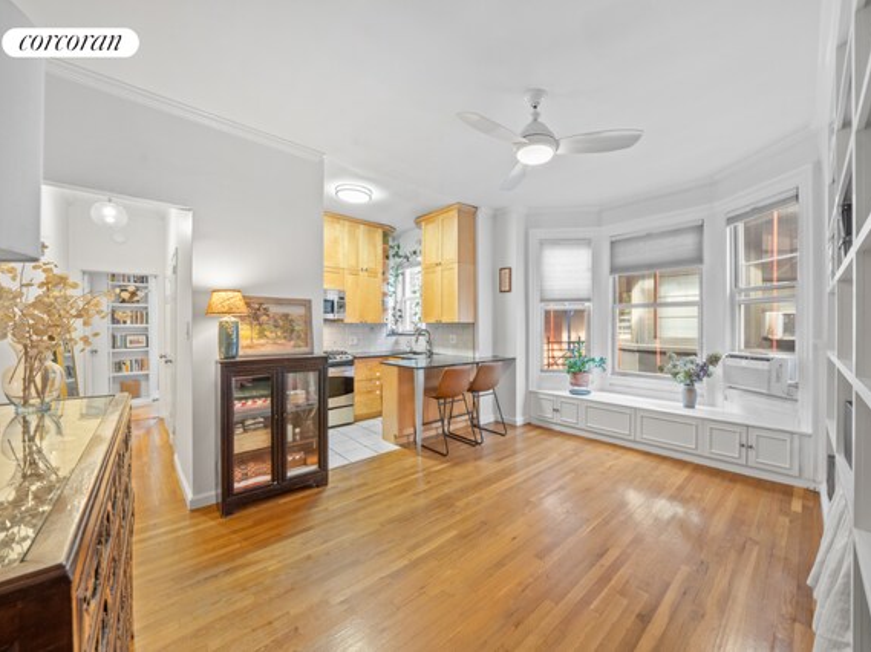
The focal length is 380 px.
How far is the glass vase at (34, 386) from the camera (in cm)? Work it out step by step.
Edges: (2, 384), (66, 385)
True size ≈ 21.5 cm
Apparent size = √((66 − 2)² + (385 − 384)²) = 64 px
Depth = focal length × true size / apparent size = 380 × 21.5 / 64 = 127.7 cm
